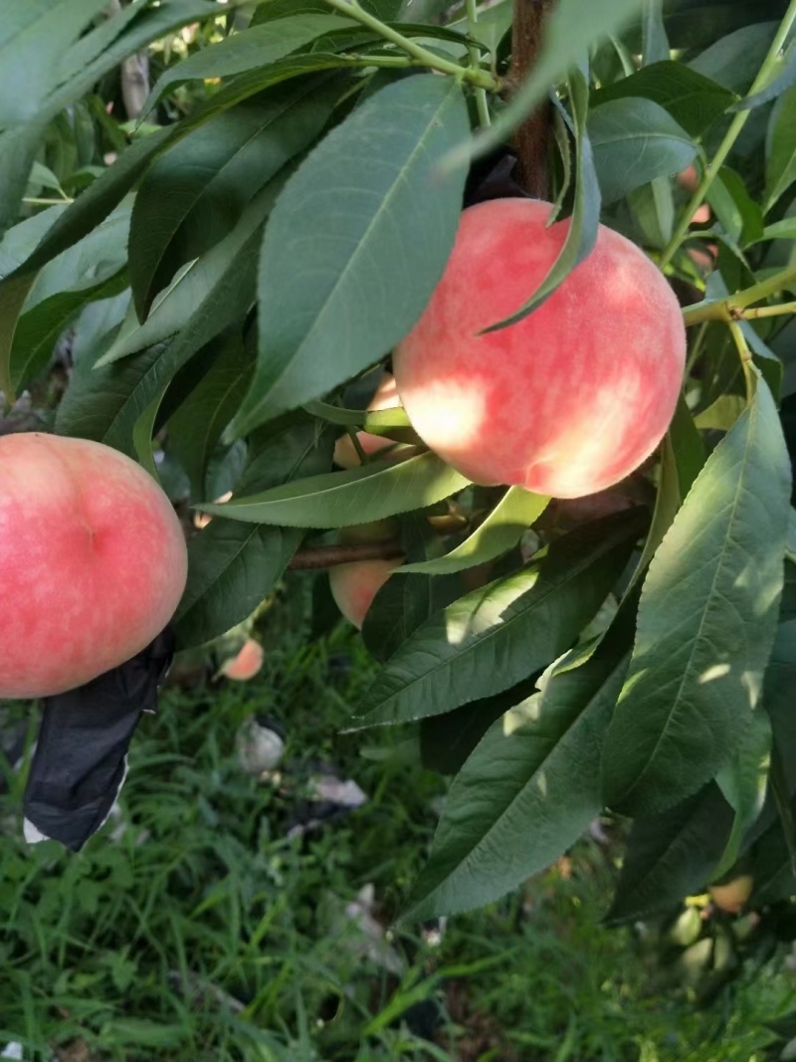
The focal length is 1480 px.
**Question:** How far from the peach @ column 543, row 360 is the brown branch @ column 344, row 554? Tell me briefly.
**Answer:** Just about 7.6 inches.

**Question:** Guess how far the peach @ column 543, row 360 is from the lens. Tell me briefly.
**Answer:** 15.5 inches or so.

**Question:** In this picture, how far from the camera is point column 187, row 177? Tell me briefly.
**Answer:** Approximately 16.1 inches.

**Question:** Determine the distance from the green leaf @ column 358, row 243 to the torn plastic @ column 90, row 747. Tell me briefly.
**Answer:** Close to 9.0 inches.

